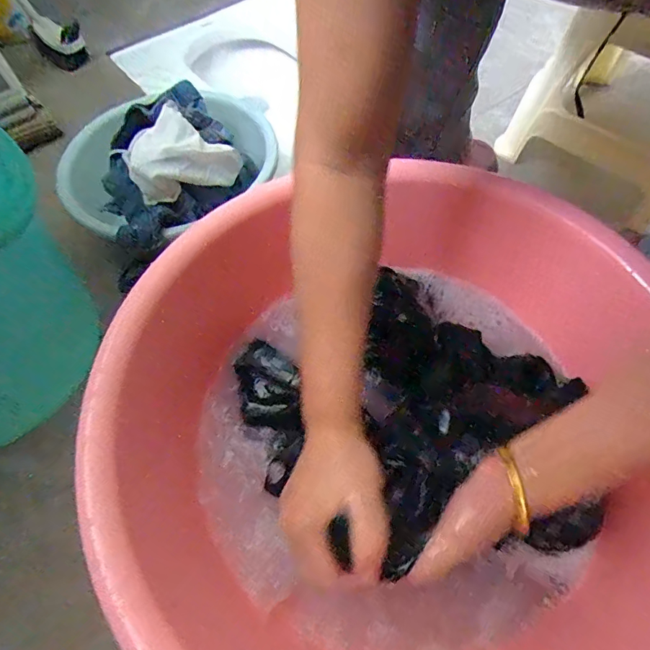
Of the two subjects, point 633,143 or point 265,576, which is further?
point 633,143

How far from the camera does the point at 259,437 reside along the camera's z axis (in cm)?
43.5

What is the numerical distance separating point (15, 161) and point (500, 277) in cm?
54.3

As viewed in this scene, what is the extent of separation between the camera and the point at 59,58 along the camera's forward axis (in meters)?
0.824

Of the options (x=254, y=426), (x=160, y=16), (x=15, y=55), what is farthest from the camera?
(x=160, y=16)

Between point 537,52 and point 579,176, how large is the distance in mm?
413

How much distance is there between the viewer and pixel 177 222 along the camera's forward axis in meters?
0.503

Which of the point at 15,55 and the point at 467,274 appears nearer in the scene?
the point at 467,274

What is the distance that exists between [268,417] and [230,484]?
0.237 feet

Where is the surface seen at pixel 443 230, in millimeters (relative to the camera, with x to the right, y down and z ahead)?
(131, -105, 481)

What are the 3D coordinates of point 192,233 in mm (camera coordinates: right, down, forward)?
(-125, -86, 408)

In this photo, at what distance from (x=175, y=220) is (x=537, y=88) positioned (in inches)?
21.36

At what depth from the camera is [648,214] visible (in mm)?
588

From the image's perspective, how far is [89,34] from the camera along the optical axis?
3.031 feet

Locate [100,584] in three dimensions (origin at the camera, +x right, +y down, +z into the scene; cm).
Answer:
(-13.8, 16.0, 26.7)

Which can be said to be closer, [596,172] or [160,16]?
[596,172]

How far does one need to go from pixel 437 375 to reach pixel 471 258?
0.506 ft

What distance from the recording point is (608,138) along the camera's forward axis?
0.602 metres

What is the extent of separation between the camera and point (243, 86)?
1.007 m

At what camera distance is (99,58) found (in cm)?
94.3

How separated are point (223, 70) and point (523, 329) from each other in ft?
2.833

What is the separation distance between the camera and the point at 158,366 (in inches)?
15.02

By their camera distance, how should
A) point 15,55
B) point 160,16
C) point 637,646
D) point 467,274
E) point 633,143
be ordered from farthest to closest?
point 160,16 > point 15,55 > point 633,143 > point 467,274 > point 637,646
